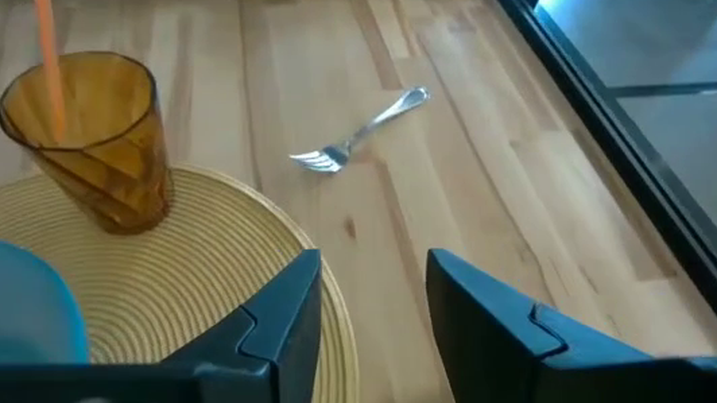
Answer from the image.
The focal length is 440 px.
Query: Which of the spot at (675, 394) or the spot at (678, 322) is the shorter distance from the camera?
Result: the spot at (675, 394)
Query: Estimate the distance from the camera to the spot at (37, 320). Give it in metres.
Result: 0.238 m
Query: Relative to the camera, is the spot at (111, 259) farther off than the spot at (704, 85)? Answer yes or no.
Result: no
